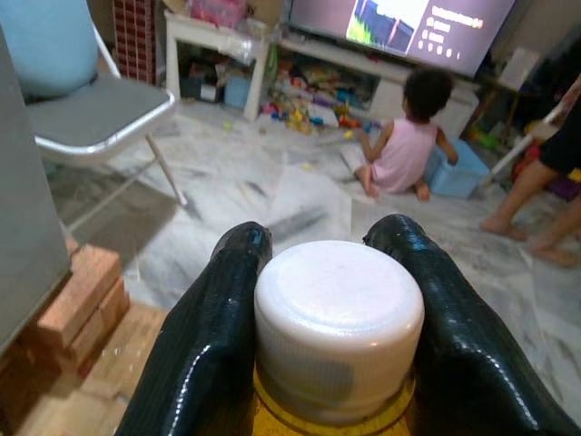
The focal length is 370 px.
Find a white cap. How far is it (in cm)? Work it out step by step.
Pixel: (339, 308)
Endpoints: (258, 332), (419, 332)
Size in the image = 419 − 258 = 161 px
True size ≈ 2.7 cm
Distance from the camera = focal length × true size / size in the image = 370 × 2.7 / 161 = 6.2 cm
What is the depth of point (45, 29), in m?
0.841
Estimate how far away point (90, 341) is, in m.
0.797
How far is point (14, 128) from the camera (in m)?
0.517
